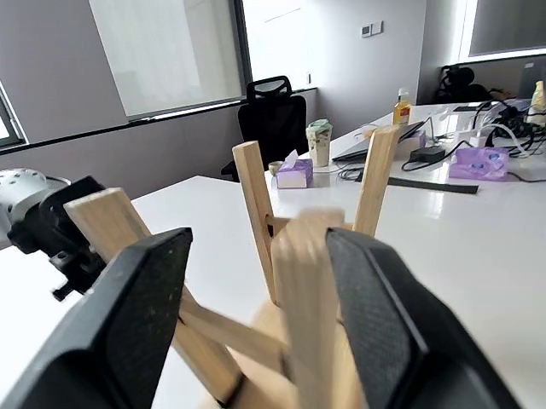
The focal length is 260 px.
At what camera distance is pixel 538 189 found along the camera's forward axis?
562 millimetres

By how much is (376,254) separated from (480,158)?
760 mm

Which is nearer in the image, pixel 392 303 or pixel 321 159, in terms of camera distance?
pixel 392 303

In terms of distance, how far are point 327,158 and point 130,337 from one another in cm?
85.9

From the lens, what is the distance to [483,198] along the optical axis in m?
0.57

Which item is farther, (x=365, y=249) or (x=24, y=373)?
(x=365, y=249)

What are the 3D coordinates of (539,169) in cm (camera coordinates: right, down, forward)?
(66.7, -12.5, 62.8)

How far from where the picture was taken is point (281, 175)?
786 mm

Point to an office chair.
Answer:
(278, 110)

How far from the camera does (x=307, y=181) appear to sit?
781mm

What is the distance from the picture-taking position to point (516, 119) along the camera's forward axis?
76.2cm

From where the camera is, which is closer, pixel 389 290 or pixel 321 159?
pixel 389 290

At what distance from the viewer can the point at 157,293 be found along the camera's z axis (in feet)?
0.24

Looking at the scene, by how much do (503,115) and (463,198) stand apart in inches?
17.06

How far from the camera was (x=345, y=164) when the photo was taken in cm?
88.6

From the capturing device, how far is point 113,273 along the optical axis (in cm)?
6.6

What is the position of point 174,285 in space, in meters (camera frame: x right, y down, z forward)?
(-0.032, 0.022, 0.087)

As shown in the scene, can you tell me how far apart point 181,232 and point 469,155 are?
787mm
